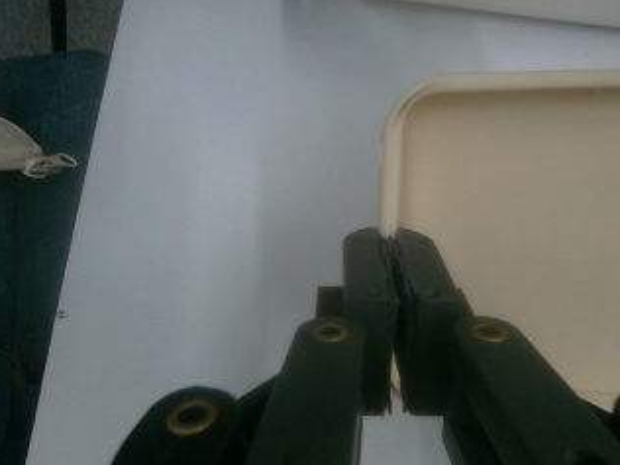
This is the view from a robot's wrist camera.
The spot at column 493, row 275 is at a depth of 11.6 cm.
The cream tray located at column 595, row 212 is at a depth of 11.1 cm.
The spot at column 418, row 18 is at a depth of 24.7 cm.
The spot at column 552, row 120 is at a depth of 10.7 cm.
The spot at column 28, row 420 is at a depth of 22.4 cm.
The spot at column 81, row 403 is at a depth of 16.1 cm.
